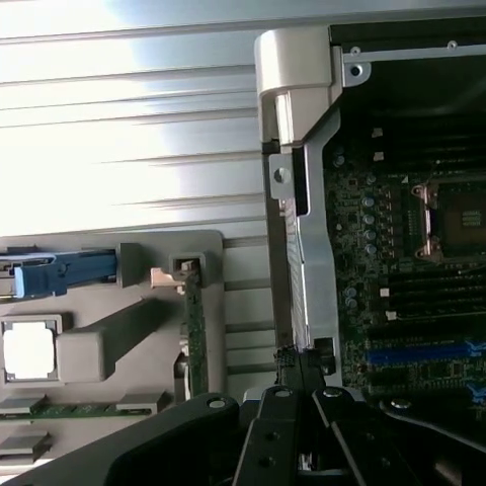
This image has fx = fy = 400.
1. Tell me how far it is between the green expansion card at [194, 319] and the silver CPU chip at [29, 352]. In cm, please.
Roughly 16.5 centimetres.
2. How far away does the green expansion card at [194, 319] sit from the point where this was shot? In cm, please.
Roughly 30.7 centimetres.
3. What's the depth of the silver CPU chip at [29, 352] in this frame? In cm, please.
Roughly 34.9 centimetres.
